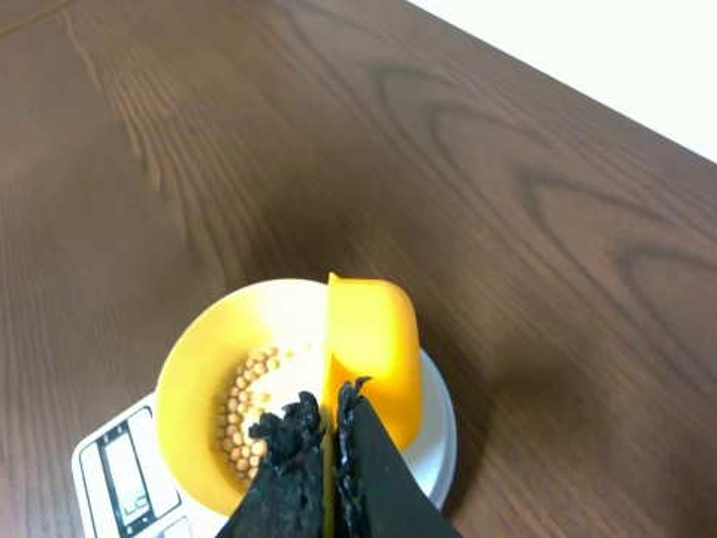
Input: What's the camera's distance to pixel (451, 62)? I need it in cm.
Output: About 48.4 cm.
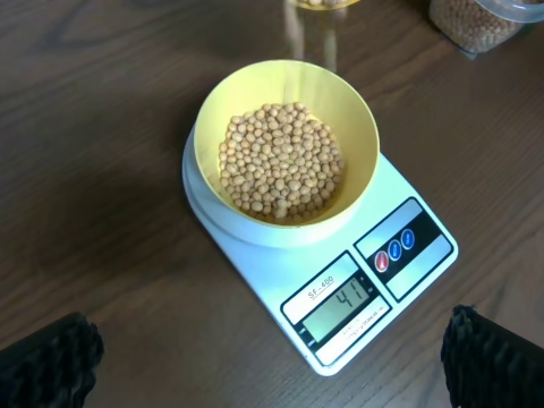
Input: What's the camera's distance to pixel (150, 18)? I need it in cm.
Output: About 36.1 cm.
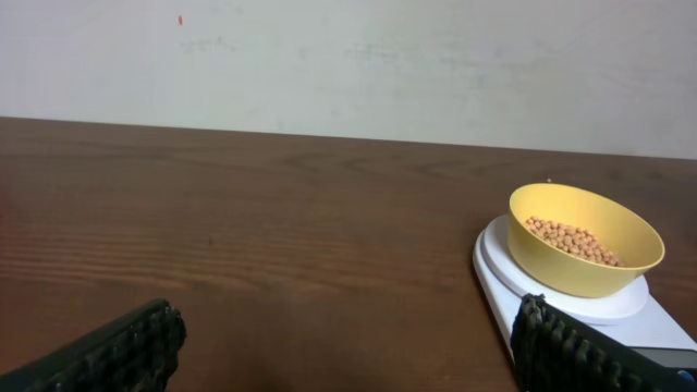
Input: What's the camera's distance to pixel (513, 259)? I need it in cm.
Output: About 31.4 cm.
